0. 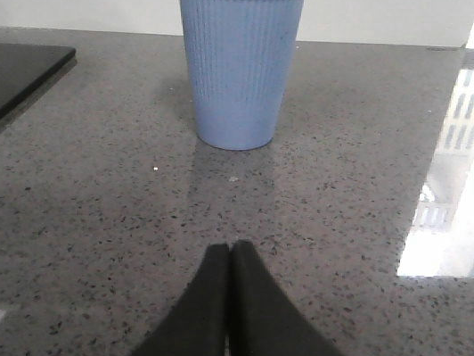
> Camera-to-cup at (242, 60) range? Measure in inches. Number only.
10.1
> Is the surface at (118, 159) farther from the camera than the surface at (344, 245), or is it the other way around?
surface at (118, 159)
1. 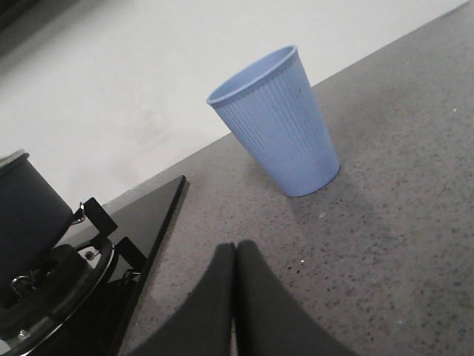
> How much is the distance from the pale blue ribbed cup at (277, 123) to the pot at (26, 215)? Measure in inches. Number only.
9.7
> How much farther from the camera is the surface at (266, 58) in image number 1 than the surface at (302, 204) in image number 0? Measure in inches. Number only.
2.6
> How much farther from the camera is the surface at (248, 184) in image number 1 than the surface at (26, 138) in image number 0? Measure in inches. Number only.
3.4
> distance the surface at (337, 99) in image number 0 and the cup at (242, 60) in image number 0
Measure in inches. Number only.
6.4
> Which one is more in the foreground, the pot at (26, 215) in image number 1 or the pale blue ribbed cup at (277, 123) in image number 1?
pale blue ribbed cup
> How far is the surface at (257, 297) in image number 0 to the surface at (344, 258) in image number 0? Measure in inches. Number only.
5.5
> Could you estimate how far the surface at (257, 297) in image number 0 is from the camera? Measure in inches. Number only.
3.4
